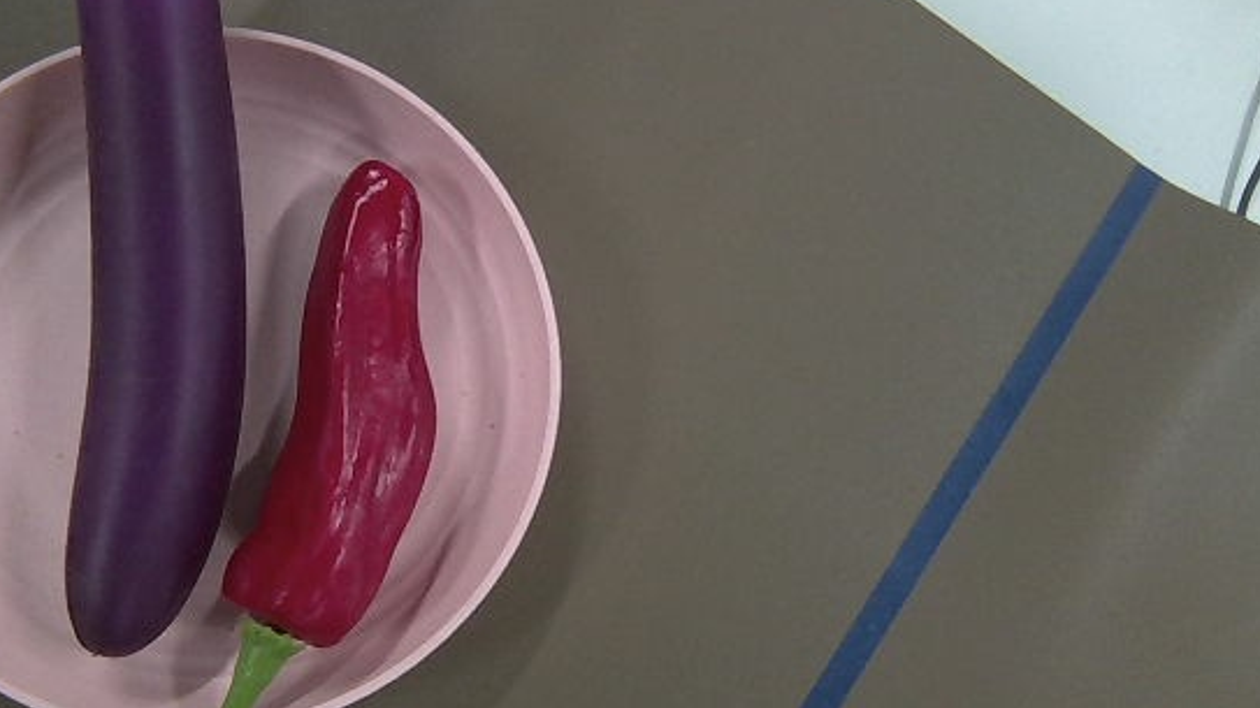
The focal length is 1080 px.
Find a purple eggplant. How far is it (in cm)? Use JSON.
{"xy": [163, 414], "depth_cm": 27.8}
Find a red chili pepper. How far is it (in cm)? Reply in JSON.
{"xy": [307, 574], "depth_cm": 28.0}
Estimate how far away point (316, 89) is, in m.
0.321
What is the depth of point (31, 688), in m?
0.286
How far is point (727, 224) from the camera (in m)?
0.344
